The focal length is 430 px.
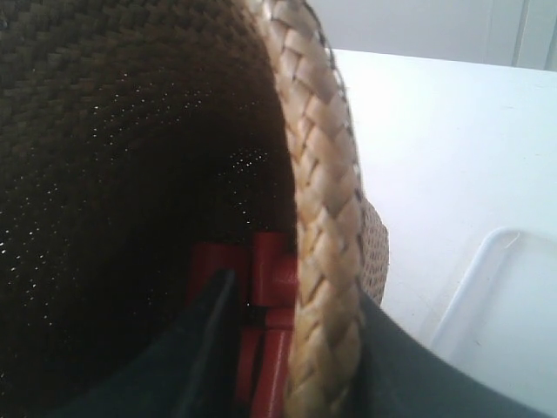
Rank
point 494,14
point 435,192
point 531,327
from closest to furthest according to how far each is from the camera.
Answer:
point 531,327 → point 435,192 → point 494,14

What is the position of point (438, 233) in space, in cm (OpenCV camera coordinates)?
(15.3, 4.1, 41.0)

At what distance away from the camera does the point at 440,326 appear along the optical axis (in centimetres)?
35.2

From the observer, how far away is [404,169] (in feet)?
1.55

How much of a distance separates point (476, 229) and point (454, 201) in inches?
1.47

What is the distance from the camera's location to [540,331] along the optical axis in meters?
0.33

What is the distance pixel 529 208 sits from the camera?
0.41 metres

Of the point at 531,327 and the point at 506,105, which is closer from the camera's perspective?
the point at 531,327

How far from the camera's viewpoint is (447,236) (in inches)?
15.97

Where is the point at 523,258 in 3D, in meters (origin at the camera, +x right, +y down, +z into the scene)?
(0.213, 0.059, 0.375)

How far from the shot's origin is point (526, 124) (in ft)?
1.55

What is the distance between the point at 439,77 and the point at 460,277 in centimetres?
28.8

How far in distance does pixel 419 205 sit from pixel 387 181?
0.150 ft

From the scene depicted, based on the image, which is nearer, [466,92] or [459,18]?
[466,92]

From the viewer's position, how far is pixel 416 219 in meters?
0.43

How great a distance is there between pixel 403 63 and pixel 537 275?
0.34m

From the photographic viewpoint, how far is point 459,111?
51.0 centimetres

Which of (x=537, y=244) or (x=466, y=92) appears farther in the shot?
(x=466, y=92)

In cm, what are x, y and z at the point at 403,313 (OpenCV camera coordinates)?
(10.7, 10.4, 36.4)

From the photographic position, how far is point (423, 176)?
1.506 ft

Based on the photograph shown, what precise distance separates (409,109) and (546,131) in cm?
14.8

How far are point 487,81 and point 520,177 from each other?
15.7 centimetres

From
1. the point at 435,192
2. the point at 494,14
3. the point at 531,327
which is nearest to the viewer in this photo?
the point at 531,327
